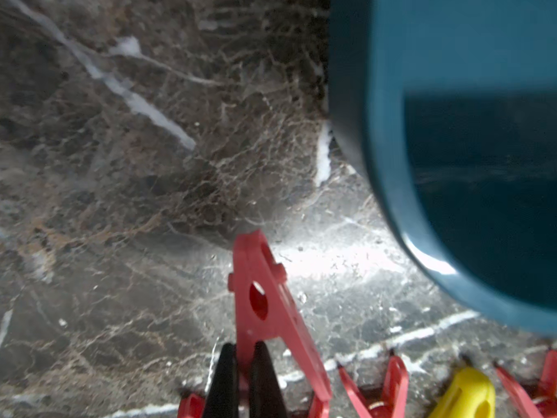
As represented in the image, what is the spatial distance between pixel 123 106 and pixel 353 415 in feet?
0.619

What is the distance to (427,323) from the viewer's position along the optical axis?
0.494ft

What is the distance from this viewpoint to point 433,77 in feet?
0.357

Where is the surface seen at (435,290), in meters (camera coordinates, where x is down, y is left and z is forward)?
(0.036, -0.072, 0.145)

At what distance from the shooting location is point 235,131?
0.357 feet

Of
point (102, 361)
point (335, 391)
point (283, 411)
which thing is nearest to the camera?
point (283, 411)

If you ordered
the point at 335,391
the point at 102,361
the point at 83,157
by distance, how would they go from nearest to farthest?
1. the point at 83,157
2. the point at 102,361
3. the point at 335,391

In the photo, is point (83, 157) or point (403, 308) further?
point (403, 308)

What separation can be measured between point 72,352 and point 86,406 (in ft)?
0.115

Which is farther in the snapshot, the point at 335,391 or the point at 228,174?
the point at 335,391

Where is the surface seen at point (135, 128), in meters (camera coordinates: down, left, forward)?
(-0.031, 0.058, 0.103)

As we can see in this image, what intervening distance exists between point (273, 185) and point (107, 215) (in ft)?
0.244

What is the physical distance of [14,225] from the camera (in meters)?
0.108

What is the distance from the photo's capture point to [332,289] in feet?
0.452

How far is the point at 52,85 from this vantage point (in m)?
0.094

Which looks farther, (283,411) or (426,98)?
(426,98)

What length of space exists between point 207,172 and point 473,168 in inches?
4.17

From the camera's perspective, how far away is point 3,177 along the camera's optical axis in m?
0.101

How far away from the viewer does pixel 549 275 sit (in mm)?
75

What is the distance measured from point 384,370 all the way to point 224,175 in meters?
0.127

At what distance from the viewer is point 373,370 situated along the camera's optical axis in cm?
15.7

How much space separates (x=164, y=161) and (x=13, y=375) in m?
0.142

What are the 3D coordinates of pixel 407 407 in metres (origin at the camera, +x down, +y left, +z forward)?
(0.101, -0.068, 0.168)
